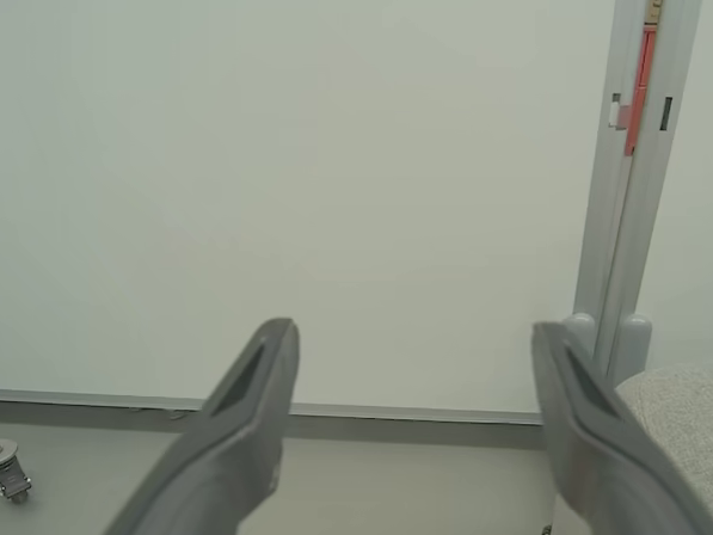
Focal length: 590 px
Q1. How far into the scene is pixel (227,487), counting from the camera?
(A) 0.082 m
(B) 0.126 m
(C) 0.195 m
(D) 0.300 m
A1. (A) 0.082 m

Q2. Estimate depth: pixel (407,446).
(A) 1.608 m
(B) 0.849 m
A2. (B) 0.849 m

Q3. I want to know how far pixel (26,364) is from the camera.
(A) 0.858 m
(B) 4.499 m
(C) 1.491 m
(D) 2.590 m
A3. (A) 0.858 m

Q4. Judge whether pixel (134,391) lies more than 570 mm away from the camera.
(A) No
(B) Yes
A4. (B) Yes

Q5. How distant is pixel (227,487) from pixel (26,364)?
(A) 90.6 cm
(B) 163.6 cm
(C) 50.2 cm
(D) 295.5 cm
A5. (A) 90.6 cm

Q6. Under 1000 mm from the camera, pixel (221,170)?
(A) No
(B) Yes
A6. (B) Yes

